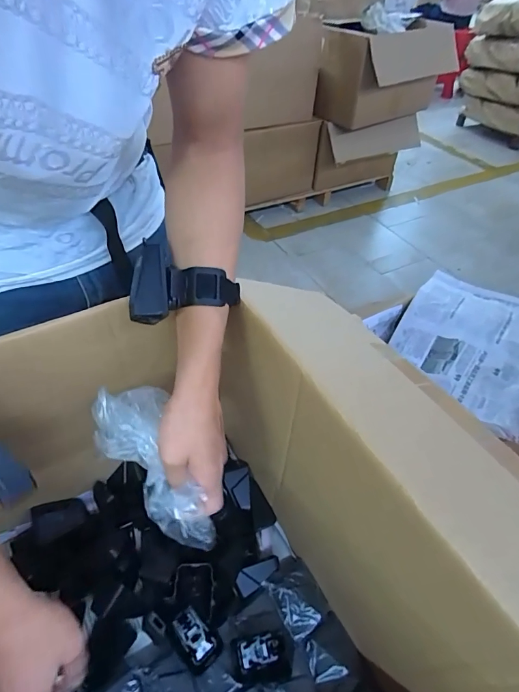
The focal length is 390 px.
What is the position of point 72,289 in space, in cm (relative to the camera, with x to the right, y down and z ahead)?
(-22.1, -6.8, 45.8)

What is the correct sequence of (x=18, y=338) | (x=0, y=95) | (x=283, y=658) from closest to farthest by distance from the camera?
1. (x=0, y=95)
2. (x=18, y=338)
3. (x=283, y=658)

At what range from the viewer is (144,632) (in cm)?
48.0

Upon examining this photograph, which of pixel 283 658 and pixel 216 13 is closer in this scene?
pixel 216 13

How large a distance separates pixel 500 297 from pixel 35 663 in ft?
3.908

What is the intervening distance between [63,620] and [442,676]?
306 mm

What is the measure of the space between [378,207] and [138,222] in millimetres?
2148

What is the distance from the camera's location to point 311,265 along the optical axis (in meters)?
1.858

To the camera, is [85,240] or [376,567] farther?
[85,240]

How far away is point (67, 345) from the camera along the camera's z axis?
38.6cm

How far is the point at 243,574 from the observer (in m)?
0.491

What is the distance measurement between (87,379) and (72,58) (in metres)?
0.304

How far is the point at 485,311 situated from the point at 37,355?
102.6cm

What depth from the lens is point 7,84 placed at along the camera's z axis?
0.202 m

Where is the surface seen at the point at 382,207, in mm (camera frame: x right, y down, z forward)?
(743, -837, 2329)

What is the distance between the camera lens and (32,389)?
40.4 centimetres

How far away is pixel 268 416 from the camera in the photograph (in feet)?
1.427

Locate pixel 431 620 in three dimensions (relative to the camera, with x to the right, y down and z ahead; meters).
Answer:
(0.128, 0.205, 0.288)

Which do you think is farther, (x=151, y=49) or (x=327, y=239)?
(x=327, y=239)

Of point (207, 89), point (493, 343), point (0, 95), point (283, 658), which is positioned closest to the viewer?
point (0, 95)

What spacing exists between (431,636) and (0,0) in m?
0.460

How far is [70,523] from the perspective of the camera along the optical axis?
1.712ft

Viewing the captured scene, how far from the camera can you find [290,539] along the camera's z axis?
1.754 feet
